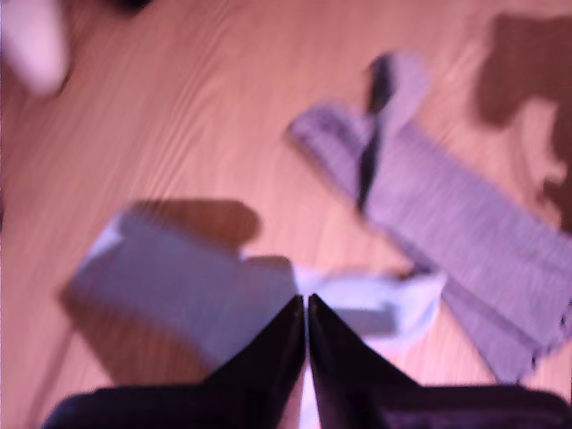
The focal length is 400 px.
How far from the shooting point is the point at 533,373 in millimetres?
260

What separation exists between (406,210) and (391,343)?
0.091 m

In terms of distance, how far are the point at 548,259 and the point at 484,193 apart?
0.060 metres

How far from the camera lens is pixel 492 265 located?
274mm

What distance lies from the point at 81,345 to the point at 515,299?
289 millimetres

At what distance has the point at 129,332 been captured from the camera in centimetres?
27.3

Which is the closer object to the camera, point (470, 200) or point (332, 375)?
point (332, 375)

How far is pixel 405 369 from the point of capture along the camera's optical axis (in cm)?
26.3

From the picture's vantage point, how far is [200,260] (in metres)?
0.279

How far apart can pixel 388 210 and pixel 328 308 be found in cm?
17.9

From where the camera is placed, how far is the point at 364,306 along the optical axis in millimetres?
245

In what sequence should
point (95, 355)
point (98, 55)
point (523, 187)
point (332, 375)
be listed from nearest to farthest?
1. point (332, 375)
2. point (95, 355)
3. point (523, 187)
4. point (98, 55)

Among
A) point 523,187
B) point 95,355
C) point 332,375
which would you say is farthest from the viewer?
point 523,187

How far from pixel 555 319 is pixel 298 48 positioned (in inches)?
10.87

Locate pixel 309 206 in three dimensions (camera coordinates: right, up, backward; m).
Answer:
(0.013, 0.009, -0.297)

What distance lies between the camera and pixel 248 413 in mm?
60

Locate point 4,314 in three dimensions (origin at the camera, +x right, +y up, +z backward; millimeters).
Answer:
(-197, -65, -278)

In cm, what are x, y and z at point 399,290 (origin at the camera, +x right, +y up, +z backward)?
(6.3, -4.1, -23.7)

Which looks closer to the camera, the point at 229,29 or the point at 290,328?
the point at 290,328

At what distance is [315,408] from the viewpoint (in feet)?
0.781

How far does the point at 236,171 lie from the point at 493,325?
208 mm

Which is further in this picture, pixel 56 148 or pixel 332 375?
pixel 56 148

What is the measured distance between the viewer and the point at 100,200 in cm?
30.2
